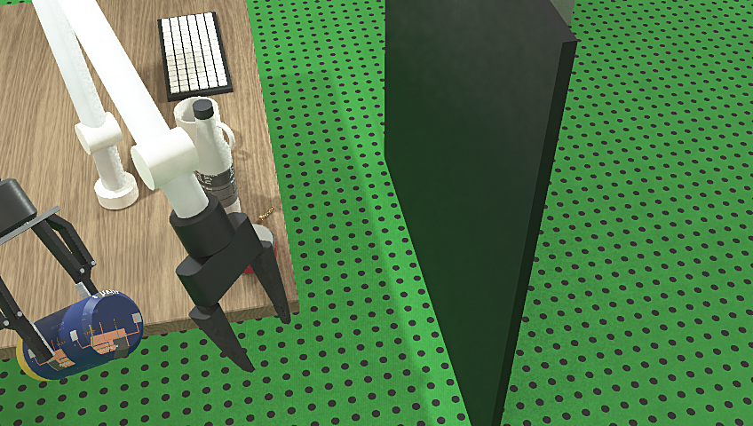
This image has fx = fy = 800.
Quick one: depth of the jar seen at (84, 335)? 0.70 m
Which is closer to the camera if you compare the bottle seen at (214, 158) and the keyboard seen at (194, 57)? The bottle
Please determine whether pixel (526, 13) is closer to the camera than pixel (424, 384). Yep
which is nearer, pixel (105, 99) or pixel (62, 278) Pixel (62, 278)
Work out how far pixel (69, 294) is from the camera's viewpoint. 1.25 m
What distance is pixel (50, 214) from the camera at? 0.78 m
